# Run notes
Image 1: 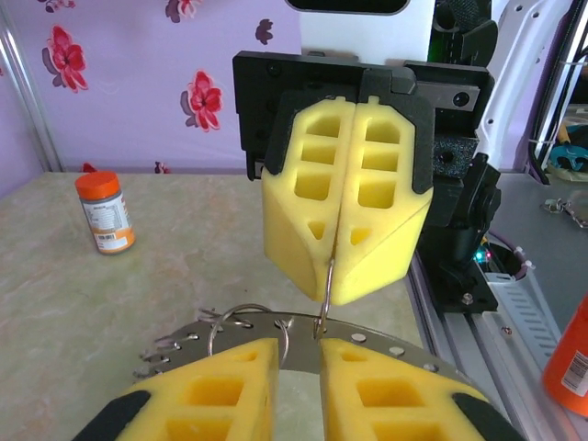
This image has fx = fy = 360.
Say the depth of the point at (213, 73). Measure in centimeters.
Approx. 70.1 cm

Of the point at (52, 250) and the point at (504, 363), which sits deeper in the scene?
The point at (52, 250)

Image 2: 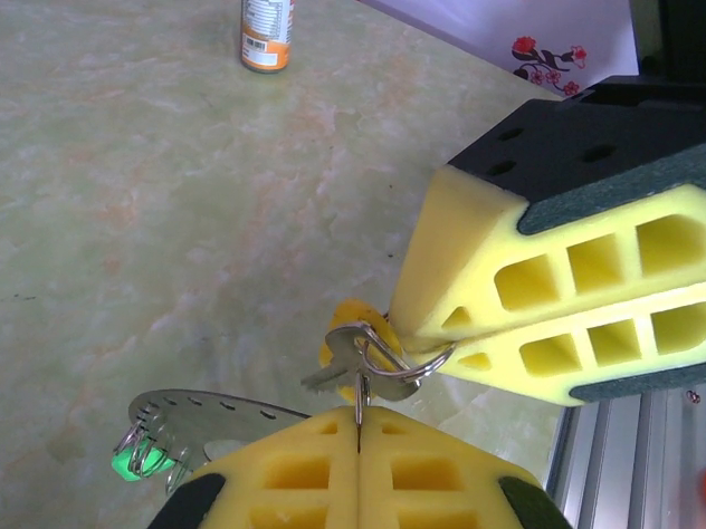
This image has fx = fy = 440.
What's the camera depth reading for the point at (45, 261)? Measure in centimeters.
Approx. 29.0 cm

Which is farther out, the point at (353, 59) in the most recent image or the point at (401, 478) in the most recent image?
The point at (353, 59) in the most recent image

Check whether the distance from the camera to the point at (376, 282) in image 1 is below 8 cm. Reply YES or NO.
NO

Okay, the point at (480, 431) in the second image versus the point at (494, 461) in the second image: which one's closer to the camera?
The point at (494, 461) in the second image

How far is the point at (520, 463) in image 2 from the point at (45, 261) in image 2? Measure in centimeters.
Approx. 33.6 cm

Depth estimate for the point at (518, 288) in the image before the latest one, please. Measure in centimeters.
Approx. 43.8 cm

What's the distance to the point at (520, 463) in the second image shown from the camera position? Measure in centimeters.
Approx. 27.3 cm

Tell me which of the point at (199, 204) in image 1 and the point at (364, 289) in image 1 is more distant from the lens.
The point at (199, 204) in image 1

